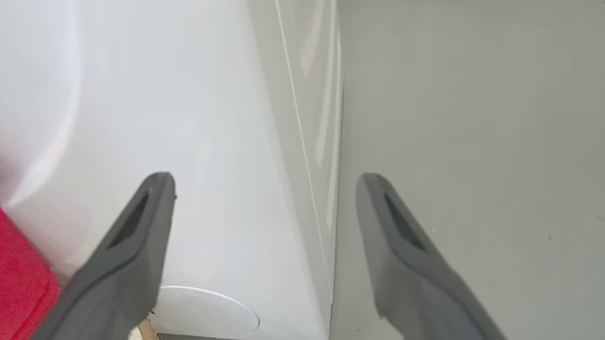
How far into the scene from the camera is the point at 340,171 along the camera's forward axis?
0.576 m

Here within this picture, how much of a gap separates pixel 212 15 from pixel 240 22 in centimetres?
1.2

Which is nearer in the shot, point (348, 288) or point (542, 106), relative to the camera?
point (348, 288)

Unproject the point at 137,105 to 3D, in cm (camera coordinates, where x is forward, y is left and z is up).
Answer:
(21.5, 8.1, 3.1)

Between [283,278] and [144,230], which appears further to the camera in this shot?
[283,278]

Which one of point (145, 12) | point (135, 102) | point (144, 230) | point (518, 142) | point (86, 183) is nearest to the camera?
point (144, 230)

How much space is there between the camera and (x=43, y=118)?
0.248 metres

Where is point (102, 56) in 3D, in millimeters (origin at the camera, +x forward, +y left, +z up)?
(192, 90, 50)

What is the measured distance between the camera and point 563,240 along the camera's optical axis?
48.7cm

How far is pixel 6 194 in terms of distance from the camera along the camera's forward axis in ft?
0.972

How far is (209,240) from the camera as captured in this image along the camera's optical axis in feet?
1.003

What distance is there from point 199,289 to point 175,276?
0.076 ft

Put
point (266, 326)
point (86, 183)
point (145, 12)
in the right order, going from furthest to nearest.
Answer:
point (266, 326), point (86, 183), point (145, 12)

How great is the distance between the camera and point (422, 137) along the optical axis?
0.596 m

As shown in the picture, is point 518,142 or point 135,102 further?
point 518,142

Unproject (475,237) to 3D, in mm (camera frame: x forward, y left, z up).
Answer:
(502, -175, -67)

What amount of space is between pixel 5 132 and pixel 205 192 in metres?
0.132

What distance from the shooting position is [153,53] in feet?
0.621

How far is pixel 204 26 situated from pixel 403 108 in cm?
48.8

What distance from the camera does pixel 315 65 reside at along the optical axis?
348 mm

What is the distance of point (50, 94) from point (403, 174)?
16.55 inches

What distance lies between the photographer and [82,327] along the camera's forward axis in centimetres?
6.6

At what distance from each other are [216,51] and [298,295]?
223 mm
